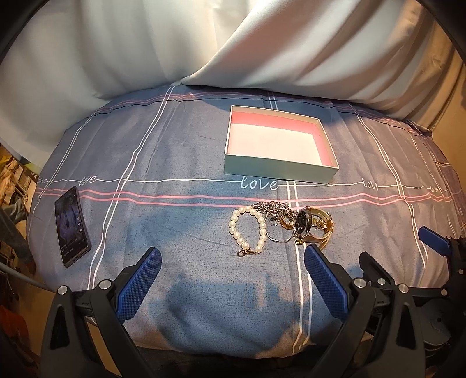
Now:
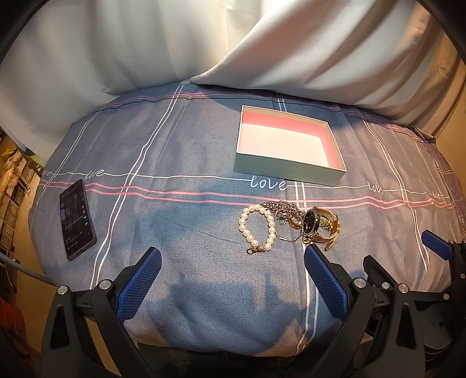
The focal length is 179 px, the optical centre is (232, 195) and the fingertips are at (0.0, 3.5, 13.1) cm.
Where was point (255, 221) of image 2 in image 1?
[246, 223]
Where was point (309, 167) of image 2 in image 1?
[300, 166]
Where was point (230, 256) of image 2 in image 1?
[221, 260]
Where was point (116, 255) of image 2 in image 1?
[110, 261]
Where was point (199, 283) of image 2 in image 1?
[191, 287]
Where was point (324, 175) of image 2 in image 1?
[316, 173]
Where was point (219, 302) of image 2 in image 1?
[211, 306]
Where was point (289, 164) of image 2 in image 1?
[280, 164]
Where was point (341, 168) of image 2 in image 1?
[333, 165]
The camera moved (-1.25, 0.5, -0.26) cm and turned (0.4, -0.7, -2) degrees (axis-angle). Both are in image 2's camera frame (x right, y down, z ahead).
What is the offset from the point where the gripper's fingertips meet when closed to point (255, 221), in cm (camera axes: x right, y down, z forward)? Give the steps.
In image 1: (246, 223)
Lens distortion: small
Corrected for the turn = (246, 223) rotated by (-0.4, 0.7, 2) degrees = (247, 225)
Parallax in x = 247 − 255 = -8 px, too small to triangulate
Estimated depth ≈ 26.0 cm
Right of the camera = (x − centre x) × depth ÷ focal length = (255 − 232) × 26.0 ÷ 179 = 3.3 cm
Down from the camera = (y − centre y) × depth ÷ focal length = (221 − 195) × 26.0 ÷ 179 = 3.8 cm
From the fingertips = (right, down, depth) − fingertips = (3.3, 3.8, 26.0) − (0.0, 3.5, 13.1) = (3.3, 0.3, 12.9) cm
Is that point where the fingertips would close? no
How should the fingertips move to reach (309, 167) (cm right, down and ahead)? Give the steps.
In image 1: (300, 166)
Lens distortion: small
Corrected for the turn = (300, 166) rotated by (-0.4, 0.7, 2) degrees = (303, 170)
Parallax in x = 303 − 309 = -6 px, too small to triangulate
Estimated depth ≈ 27.7 cm
Right of the camera ≈ 12.7 cm
Down from the camera ≈ -4.7 cm
From the fingertips = (right, down, depth) − fingertips = (12.7, -4.7, 27.7) − (0.0, 3.5, 13.1) = (12.7, -8.2, 14.6) cm
Is that point where the fingertips would close? no
